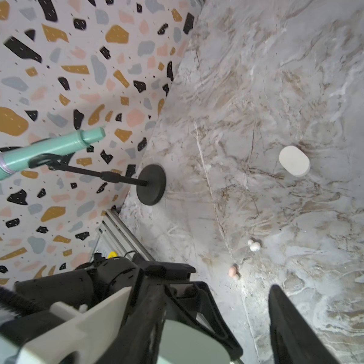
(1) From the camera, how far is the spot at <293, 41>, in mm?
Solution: 399 mm.
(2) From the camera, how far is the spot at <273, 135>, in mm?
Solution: 401 mm.
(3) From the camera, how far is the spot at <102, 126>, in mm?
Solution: 655 mm.
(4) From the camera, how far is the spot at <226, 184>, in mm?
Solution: 462 mm.
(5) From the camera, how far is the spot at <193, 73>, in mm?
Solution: 590 mm.
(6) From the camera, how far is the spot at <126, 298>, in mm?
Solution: 190 mm.
